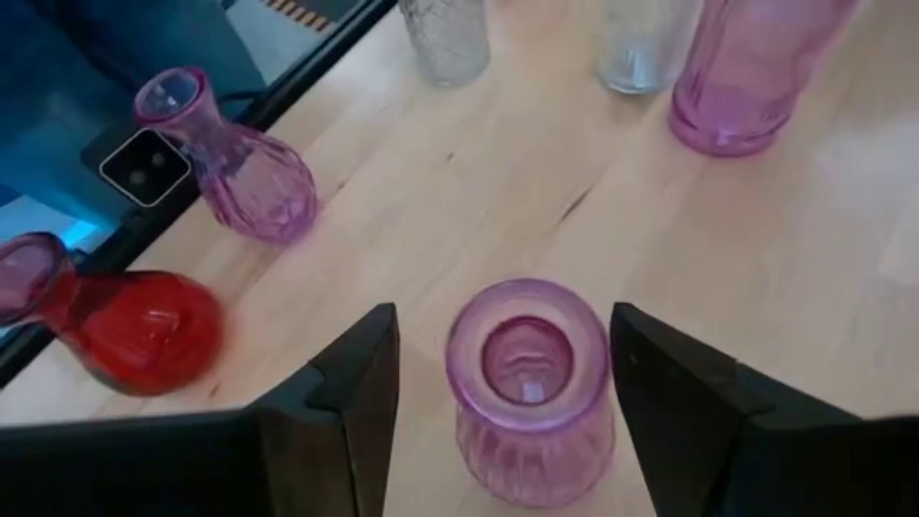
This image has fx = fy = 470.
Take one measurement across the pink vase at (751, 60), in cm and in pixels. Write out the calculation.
True span ~ 6.4 cm
Edge pixels: (698, 29), (802, 90)
Span in the image = sqrt((802 - 698)**2 + (90 - 29)**2) = 121 px
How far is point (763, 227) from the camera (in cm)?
25.1
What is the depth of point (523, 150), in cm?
30.4
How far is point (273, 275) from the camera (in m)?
0.294
